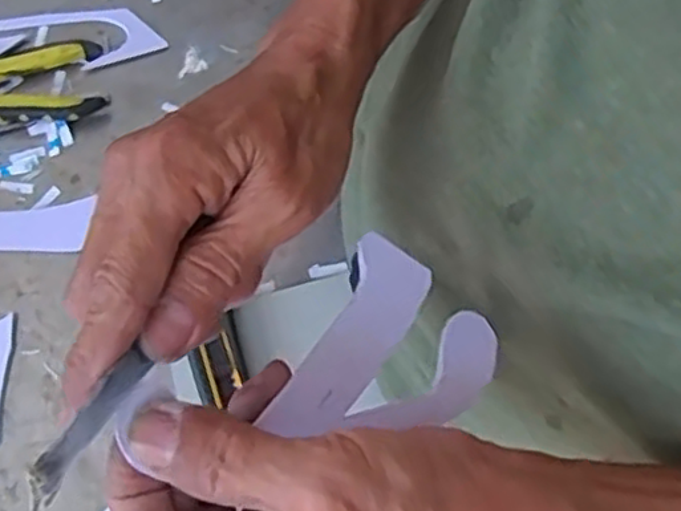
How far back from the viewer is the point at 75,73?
555 millimetres

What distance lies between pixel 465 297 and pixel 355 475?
4.64 inches

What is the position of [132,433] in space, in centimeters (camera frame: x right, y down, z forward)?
(-6.3, 5.3, 24.5)

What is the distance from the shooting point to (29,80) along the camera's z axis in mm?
551

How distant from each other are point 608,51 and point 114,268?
174 millimetres

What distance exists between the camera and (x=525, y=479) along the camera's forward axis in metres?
0.249

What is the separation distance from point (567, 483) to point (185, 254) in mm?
133

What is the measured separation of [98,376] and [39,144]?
34.8 centimetres

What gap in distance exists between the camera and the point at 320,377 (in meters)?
0.279

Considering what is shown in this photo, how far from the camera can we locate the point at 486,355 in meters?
0.305

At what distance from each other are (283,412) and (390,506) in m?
0.062

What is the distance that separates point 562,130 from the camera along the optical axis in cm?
28.1

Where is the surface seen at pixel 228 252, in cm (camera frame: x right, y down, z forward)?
(-3.6, -0.1, 25.5)

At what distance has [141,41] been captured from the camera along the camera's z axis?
0.564 metres

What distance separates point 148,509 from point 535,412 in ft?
0.487

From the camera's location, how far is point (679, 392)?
0.922ft

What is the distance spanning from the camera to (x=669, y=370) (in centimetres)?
27.9

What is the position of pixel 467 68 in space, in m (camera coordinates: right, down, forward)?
(0.048, -0.071, 0.305)
